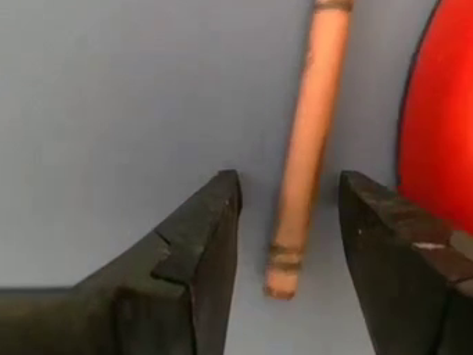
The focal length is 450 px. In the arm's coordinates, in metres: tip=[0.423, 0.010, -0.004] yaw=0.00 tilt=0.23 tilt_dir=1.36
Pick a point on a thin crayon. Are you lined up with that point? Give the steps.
Thin crayon: at (315, 99)
Where the gripper would land: (286, 202)
Offset right in the image ~ 0.005 m
Offset up in the image ~ 0.026 m
Image right, in the arm's axes = (cos(yaw), sin(yaw)) = (cos(0.00), sin(0.00)) = (1.000, 0.000)
Image up, in the arm's axes = (-sin(yaw), cos(yaw)) = (0.000, 1.000)
Move = offset right * image right + offset up * image up = 0.005 * (1.000, 0.000) + 0.026 * (0.000, 1.000) = (0.005, 0.026) m
Goal = tip + move = (0.423, 0.010) + (0.005, 0.026) = (0.428, 0.036) m
Distance to move = sqrt(0.005**2 + 0.026**2) = 0.026 m
Lined up (within 0.02 m)? 0.026 >= 0.02, so no
